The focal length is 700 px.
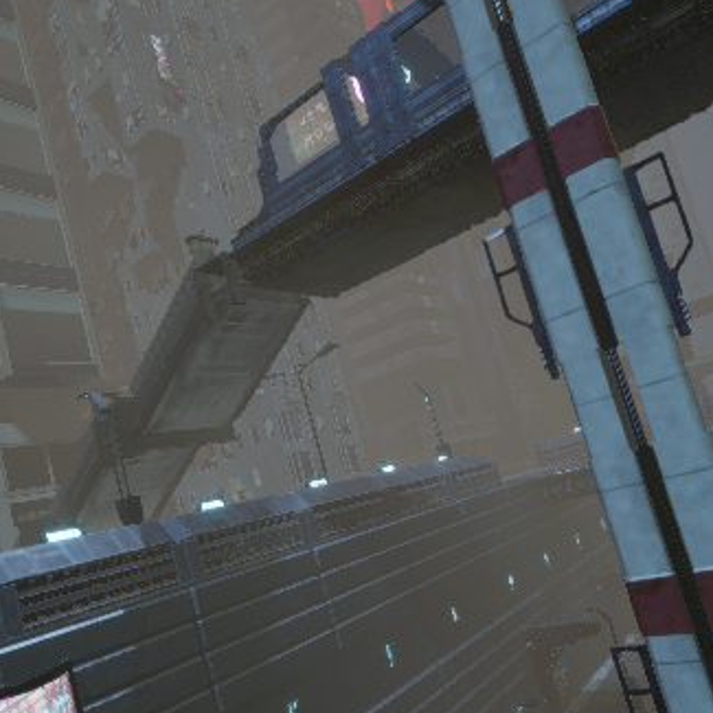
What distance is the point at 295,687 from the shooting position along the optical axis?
21.2 metres

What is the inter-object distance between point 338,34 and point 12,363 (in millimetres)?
60281

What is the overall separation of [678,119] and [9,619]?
20433 mm

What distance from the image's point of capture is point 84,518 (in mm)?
26441

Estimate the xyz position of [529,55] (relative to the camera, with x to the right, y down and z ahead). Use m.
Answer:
(3.36, -5.92, 15.43)

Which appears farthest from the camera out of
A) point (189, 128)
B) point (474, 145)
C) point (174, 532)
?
point (189, 128)

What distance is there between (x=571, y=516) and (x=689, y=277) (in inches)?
1571

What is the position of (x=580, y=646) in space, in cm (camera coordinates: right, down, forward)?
(1284, 1699, 4075)

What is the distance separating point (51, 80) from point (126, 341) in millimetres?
21588

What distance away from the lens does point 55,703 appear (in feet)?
48.0

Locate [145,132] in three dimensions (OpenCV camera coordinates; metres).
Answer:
(-15.19, -15.62, 50.65)

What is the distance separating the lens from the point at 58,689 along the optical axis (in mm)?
14801

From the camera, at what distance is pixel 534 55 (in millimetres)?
15385

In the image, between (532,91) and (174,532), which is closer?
(532,91)

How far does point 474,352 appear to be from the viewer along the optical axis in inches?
3124

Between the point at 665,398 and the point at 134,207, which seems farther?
the point at 134,207

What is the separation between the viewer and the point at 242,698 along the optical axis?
62.6ft

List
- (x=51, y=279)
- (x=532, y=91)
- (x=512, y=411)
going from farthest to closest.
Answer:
(x=512, y=411)
(x=51, y=279)
(x=532, y=91)

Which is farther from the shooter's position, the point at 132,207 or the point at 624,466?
the point at 132,207

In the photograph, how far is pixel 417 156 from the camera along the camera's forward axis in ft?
59.9

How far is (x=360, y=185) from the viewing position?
62.6 ft

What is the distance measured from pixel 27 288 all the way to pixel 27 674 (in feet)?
93.4

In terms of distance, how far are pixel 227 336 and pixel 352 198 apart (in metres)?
7.23
